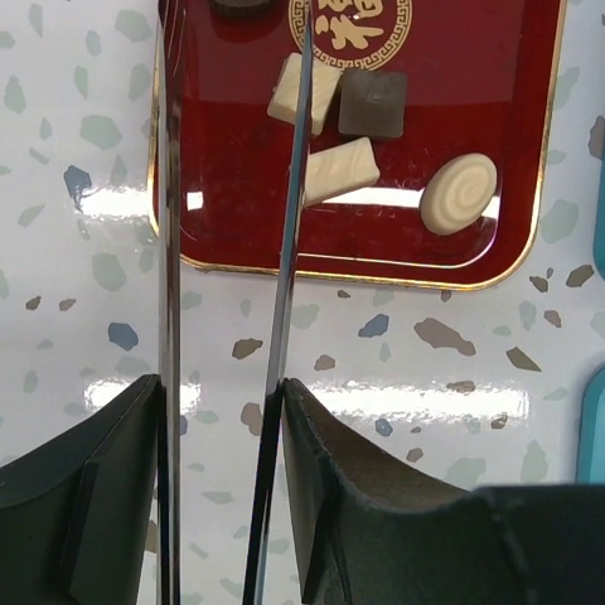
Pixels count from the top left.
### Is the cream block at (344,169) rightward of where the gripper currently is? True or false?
True

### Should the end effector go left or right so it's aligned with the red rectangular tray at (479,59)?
Right

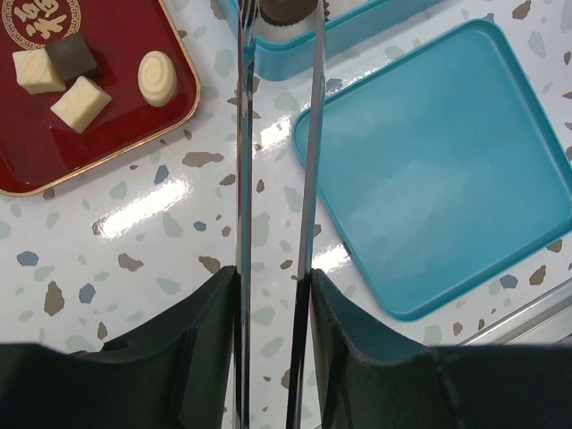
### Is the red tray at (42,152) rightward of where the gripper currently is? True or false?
False

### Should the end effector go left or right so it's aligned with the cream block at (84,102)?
Left

